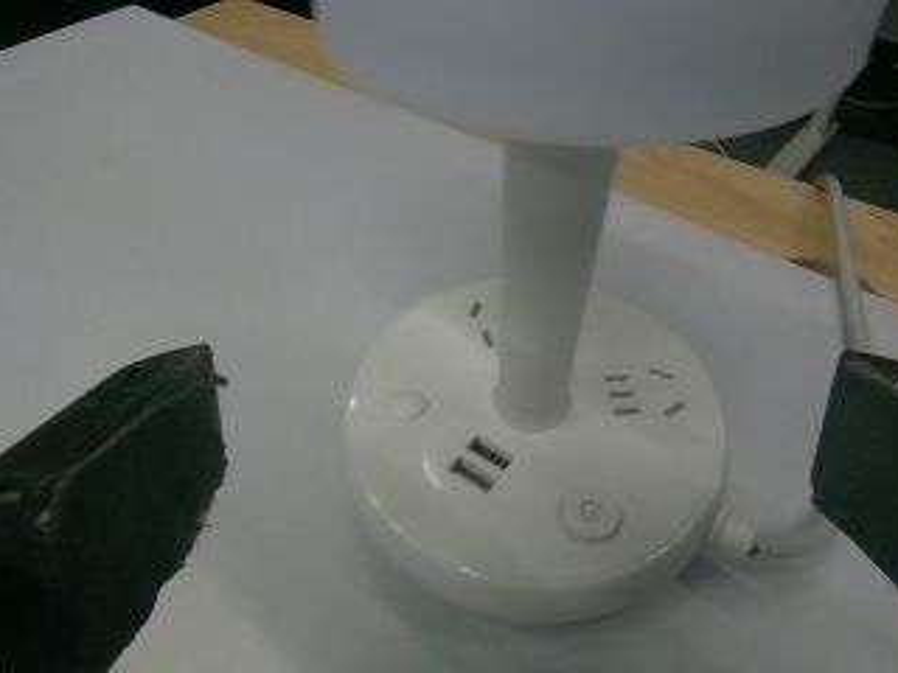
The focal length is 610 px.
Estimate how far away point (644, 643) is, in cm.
16.9
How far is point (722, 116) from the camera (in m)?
0.078
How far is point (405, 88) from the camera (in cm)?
8.6
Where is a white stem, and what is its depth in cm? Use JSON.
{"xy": [557, 175], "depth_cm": 12.0}
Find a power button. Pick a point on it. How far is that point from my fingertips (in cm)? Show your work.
Where the fingertips would meet: pixel (501, 382), depth ≈ 11.2 cm
Power button: pixel (587, 511), depth ≈ 16.2 cm
Ahead = object depth − fingertip depth = 16.2 − 11.2 = 5.0 cm
Right of the fingertips ≈ 2.7 cm
Down from the fingertips ≈ 3.8 cm
Distance = √(ahead² + right² + down²) = √(5.0² + 2.7² + 3.8²) = 6.8 cm
